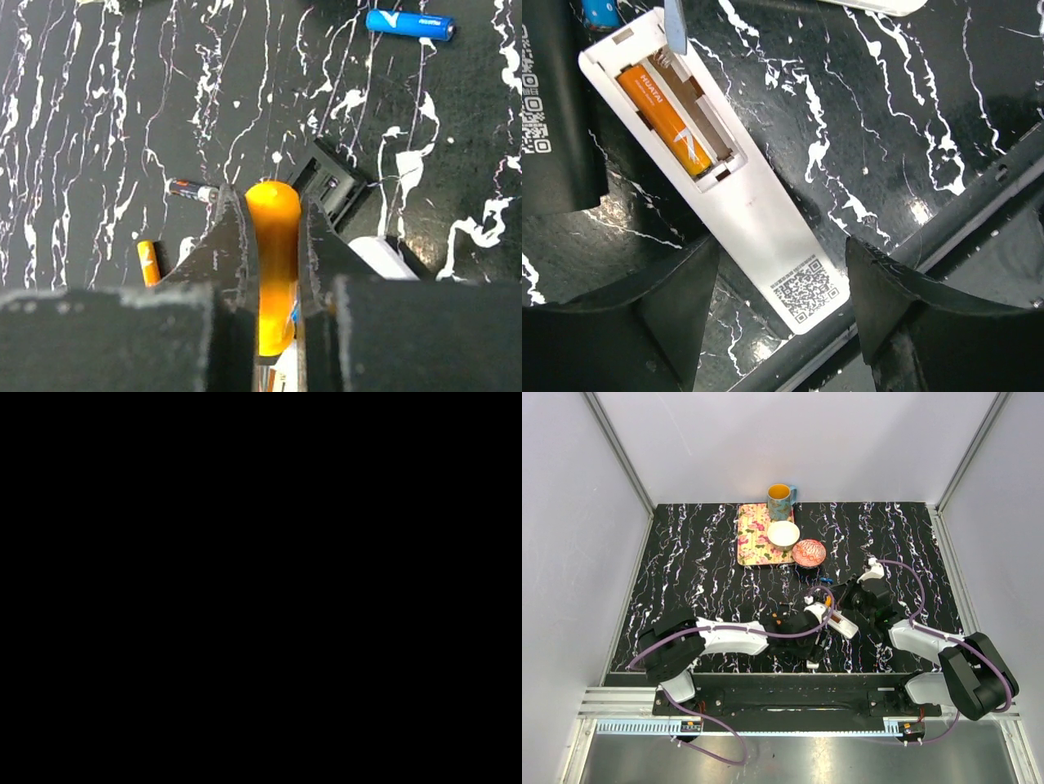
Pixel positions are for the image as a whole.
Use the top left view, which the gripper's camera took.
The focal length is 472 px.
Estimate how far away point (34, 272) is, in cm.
41.3
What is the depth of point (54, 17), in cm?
46.5
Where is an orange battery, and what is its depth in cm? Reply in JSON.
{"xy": [148, 261], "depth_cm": 31.0}
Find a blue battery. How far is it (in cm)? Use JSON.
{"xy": [411, 23], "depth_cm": 22.0}
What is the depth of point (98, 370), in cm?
3.4
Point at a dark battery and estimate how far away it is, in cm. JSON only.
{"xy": [191, 190], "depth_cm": 29.5}
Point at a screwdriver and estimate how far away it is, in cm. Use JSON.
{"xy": [274, 261], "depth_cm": 12.6}
